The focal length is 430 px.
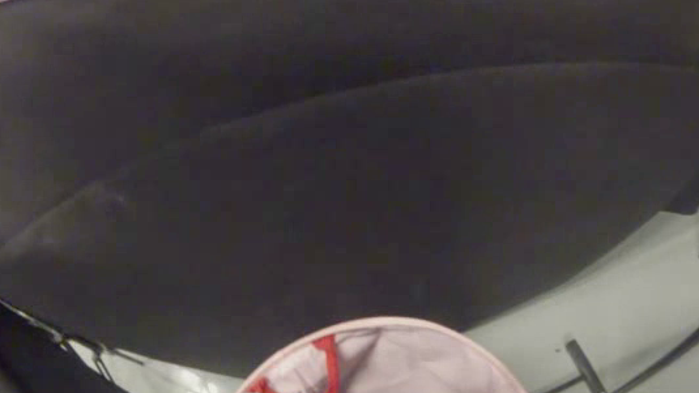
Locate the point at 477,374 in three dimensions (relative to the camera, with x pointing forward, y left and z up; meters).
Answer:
(0.413, -0.148, -0.217)

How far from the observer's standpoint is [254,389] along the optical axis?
0.42 m

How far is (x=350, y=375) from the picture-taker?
20.05 inches

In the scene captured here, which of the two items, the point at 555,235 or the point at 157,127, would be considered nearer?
the point at 157,127

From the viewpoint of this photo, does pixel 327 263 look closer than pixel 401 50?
No

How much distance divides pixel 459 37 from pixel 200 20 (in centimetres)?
25.2

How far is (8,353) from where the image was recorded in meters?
0.51

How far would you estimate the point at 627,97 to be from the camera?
1.515ft

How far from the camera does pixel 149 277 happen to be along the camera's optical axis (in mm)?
545

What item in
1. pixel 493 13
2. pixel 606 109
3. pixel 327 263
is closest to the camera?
pixel 493 13

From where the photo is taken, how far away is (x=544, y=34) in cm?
40.1

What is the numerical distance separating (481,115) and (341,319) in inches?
18.05

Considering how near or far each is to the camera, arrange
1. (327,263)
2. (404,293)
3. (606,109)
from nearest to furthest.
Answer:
(606,109) < (327,263) < (404,293)

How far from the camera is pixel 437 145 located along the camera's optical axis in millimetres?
493

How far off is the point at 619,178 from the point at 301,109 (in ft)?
1.64

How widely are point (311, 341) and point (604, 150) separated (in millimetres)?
503

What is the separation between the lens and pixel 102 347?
2.402 ft

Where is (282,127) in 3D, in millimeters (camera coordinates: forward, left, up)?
(447, 70, 87)

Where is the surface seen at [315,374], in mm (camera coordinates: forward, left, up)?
(457, 40, -239)

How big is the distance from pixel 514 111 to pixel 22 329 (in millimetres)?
889

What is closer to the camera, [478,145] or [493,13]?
[493,13]

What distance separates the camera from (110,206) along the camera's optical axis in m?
0.46

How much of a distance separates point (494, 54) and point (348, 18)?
158 mm
